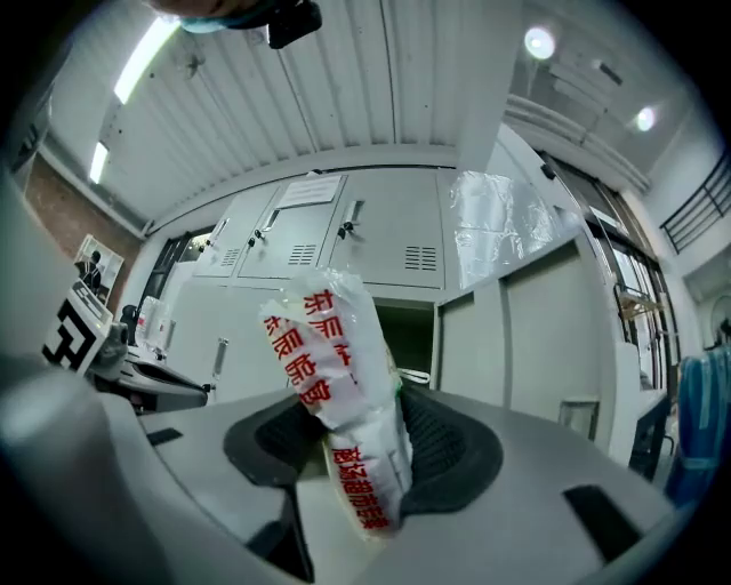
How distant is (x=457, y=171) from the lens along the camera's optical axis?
532 millimetres

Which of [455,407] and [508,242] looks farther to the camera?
[508,242]

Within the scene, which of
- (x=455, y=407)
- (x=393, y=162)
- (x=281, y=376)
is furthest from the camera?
(x=393, y=162)

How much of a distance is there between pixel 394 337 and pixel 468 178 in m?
0.68

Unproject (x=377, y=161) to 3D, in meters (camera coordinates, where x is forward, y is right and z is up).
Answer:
(1.158, 0.090, 1.059)

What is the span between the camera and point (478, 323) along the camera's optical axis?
0.696ft

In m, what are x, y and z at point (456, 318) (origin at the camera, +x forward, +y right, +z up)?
(0.273, 0.153, -0.038)

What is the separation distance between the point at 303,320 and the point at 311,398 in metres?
0.04

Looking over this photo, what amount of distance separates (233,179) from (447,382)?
2.49m

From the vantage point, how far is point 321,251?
0.41m

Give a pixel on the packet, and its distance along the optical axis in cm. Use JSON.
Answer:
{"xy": [332, 378], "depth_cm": 7.4}

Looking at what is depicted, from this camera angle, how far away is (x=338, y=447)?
0.07 metres

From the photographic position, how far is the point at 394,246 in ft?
1.25

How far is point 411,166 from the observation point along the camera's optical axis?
116.5 cm

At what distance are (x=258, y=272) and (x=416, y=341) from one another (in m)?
0.60

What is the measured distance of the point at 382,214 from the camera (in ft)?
1.39

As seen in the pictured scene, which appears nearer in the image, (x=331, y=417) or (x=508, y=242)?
(x=331, y=417)

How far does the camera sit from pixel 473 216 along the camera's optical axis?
1.465ft
